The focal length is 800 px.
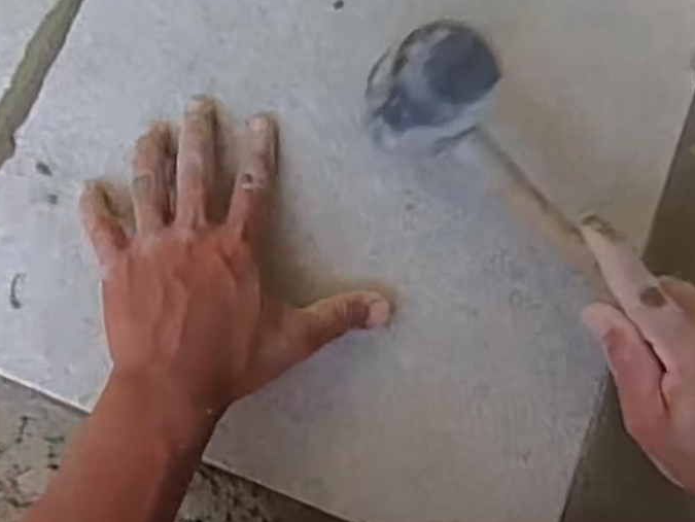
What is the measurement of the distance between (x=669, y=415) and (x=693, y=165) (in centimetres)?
18.6

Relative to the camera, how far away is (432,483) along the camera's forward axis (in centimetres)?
48.2

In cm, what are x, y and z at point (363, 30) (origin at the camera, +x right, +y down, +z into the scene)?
(1.1, -15.4, 52.1)

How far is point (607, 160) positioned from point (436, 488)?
0.233 m

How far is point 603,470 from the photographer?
0.492m

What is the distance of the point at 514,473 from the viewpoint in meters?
0.483

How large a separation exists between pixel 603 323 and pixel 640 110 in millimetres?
167

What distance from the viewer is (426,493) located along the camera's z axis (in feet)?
1.576

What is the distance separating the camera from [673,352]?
1.341 ft

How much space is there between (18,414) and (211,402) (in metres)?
0.160

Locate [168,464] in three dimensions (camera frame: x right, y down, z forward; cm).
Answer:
(-8.4, 9.3, 38.2)

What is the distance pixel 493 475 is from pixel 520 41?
0.905 ft

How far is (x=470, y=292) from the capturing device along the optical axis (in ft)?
1.639

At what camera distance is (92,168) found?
0.497 m

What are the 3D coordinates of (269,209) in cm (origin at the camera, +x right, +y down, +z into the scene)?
(-4.7, -3.2, 48.3)

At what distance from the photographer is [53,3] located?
51.2cm

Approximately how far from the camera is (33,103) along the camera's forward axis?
0.503 meters

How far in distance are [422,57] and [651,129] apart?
21.4 centimetres
